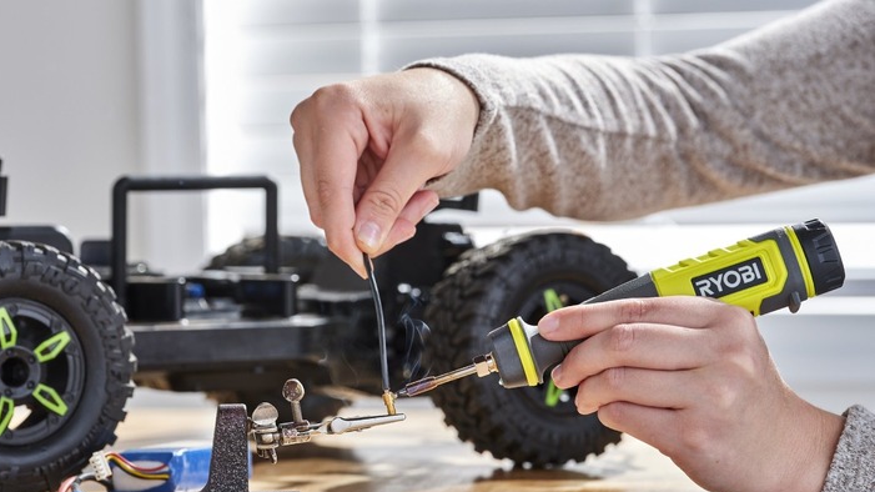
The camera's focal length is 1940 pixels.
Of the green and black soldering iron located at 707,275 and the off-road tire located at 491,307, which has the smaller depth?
green and black soldering iron
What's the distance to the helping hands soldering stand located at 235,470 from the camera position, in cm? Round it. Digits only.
90
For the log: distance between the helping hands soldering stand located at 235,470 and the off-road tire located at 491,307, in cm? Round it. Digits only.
23
